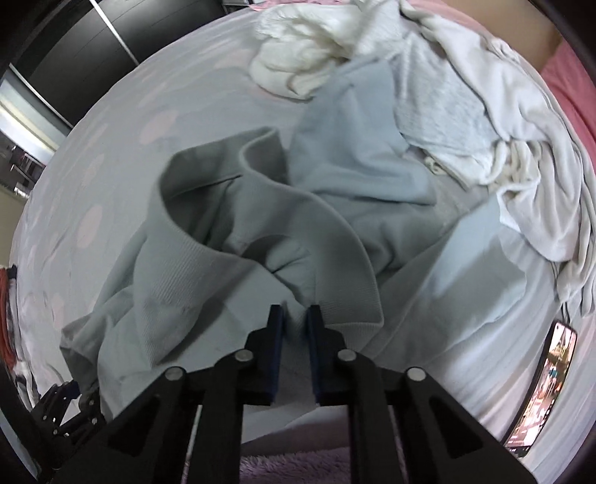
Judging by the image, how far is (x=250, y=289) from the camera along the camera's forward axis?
132 millimetres

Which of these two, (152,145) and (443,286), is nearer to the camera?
(443,286)

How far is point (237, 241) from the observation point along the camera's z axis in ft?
0.469

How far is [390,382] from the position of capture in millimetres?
65

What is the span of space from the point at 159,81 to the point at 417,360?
1.998ft

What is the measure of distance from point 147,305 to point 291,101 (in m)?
0.246

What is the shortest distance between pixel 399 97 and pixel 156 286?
0.679 feet

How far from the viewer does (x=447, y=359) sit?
0.131m

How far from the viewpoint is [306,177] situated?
0.162 metres

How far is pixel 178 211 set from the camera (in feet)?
0.431

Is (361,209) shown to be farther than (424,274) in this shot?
Yes

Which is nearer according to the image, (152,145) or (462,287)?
(462,287)

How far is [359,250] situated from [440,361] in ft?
0.361

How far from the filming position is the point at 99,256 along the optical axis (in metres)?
0.216

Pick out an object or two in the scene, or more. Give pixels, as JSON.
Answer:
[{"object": "white clothes", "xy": [305, 48]}, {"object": "grey sweatshirt", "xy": [231, 237]}]

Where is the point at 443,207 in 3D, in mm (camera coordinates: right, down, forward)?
(120, -36, 156)

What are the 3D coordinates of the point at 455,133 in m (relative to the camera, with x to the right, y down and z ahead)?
(0.130, -0.097, 0.134)

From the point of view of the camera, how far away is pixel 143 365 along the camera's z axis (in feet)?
0.445
